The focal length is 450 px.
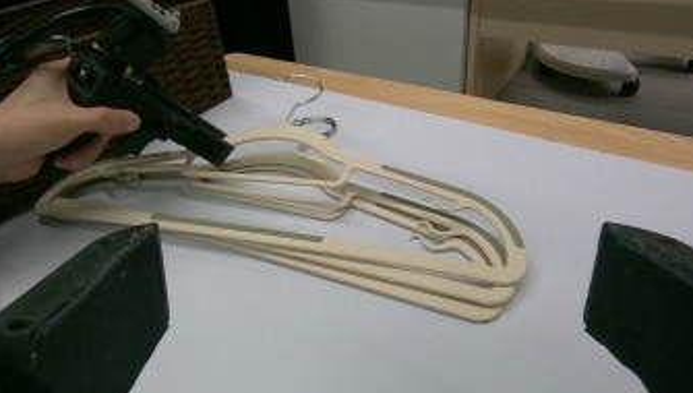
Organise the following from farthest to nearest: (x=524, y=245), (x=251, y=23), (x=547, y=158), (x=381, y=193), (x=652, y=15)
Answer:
1. (x=251, y=23)
2. (x=652, y=15)
3. (x=547, y=158)
4. (x=381, y=193)
5. (x=524, y=245)

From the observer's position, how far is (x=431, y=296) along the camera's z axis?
28.7 centimetres

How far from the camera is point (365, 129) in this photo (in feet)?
1.550

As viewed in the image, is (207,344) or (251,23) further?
(251,23)

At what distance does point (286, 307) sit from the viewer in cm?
29.2

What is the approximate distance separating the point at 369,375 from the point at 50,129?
28.3cm

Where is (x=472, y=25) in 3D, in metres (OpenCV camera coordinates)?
(0.407, -0.551, 1.479)

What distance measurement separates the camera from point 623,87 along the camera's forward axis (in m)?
1.725

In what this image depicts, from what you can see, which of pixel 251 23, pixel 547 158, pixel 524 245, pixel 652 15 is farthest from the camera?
pixel 251 23

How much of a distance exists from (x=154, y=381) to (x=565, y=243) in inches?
11.11

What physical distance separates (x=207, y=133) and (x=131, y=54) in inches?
3.35

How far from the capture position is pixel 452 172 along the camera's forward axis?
0.396 meters

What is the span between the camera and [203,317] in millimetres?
291

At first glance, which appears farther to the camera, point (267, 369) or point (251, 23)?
point (251, 23)

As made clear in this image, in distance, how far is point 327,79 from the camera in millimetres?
638

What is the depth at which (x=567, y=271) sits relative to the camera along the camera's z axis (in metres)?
0.294

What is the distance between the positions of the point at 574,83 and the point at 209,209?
1.854 metres

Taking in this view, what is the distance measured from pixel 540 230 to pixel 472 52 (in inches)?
52.29

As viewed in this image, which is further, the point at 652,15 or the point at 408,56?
the point at 408,56

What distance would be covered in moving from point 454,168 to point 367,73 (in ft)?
4.589

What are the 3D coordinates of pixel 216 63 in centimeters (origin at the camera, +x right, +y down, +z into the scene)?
(-15.6, -15.9, 53.8)

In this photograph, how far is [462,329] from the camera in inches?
10.47

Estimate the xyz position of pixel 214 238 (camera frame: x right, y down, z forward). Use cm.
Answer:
(-10.3, 3.3, 34.6)
